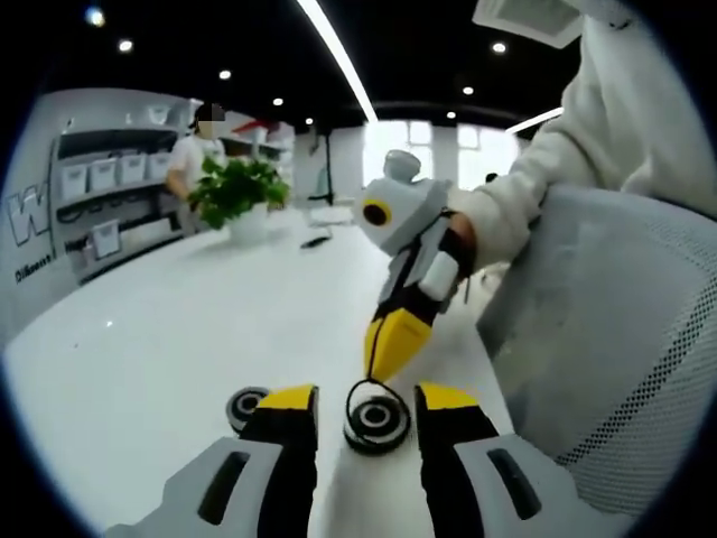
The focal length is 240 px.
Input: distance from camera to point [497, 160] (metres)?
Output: Estimated at 4.29m.
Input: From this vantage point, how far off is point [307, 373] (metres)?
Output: Approximately 0.20m.
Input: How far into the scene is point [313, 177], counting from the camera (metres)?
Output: Roughly 4.72m.
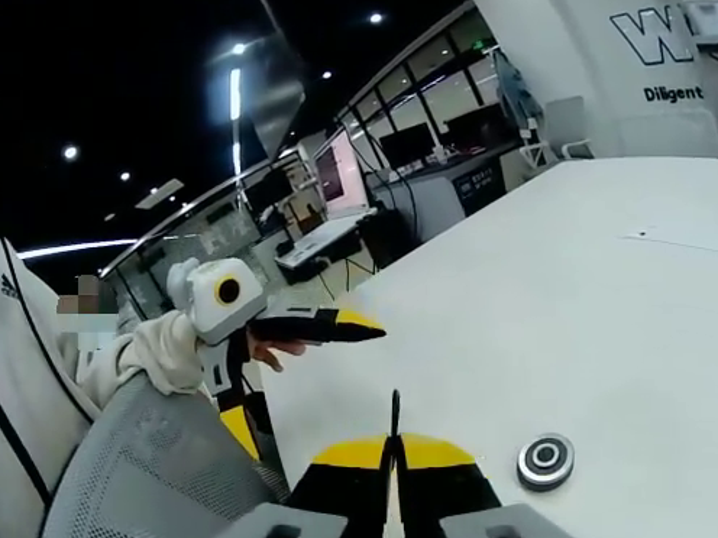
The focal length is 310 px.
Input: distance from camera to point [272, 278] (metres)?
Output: Estimated at 4.14m.
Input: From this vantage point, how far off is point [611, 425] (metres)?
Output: Approximately 0.15m.
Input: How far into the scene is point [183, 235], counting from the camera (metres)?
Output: Roughly 4.82m.
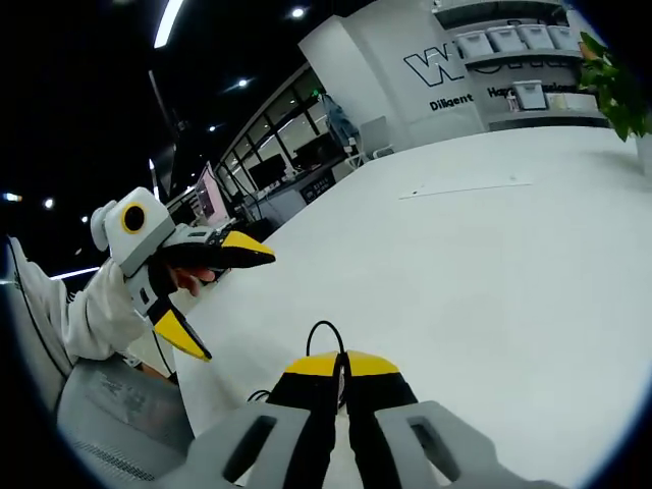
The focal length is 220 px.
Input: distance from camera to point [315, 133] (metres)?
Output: Estimated at 3.47m.
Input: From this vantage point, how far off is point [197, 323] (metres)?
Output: Approximately 0.42m.
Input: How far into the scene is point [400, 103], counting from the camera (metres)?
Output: Roughly 1.89m.
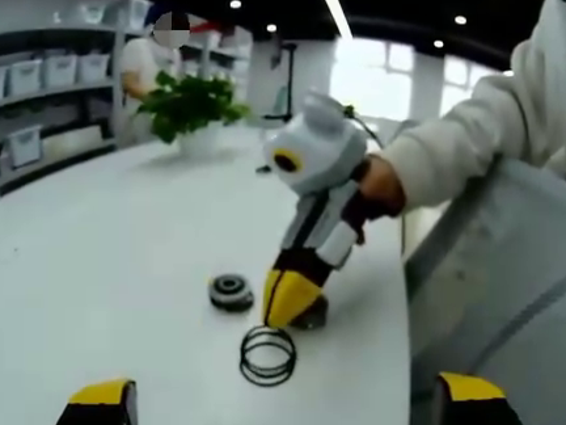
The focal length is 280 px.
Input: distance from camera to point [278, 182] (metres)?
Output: Estimated at 0.65m.
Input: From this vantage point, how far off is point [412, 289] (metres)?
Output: Approximately 0.34m.
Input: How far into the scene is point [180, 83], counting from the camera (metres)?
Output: Roughly 0.79m.
